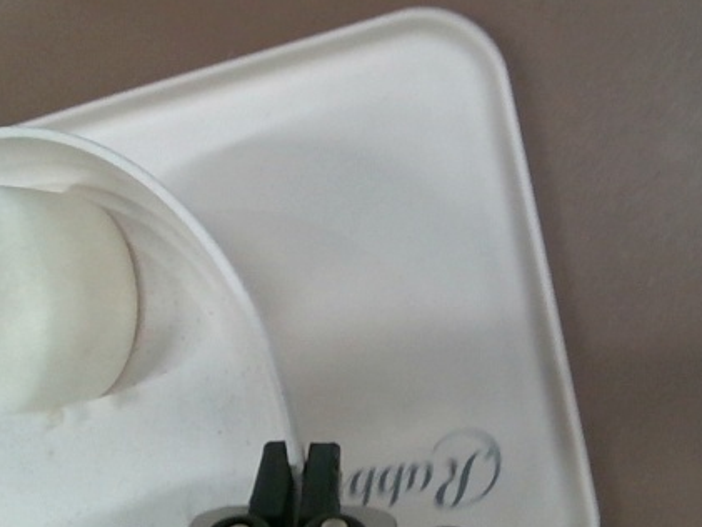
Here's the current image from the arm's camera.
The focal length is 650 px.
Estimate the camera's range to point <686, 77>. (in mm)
226mm

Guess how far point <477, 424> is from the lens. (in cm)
23.9cm

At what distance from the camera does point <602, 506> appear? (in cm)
23.1cm

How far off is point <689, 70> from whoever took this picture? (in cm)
22.6cm

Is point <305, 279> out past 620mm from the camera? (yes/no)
no

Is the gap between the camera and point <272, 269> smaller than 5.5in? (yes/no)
no

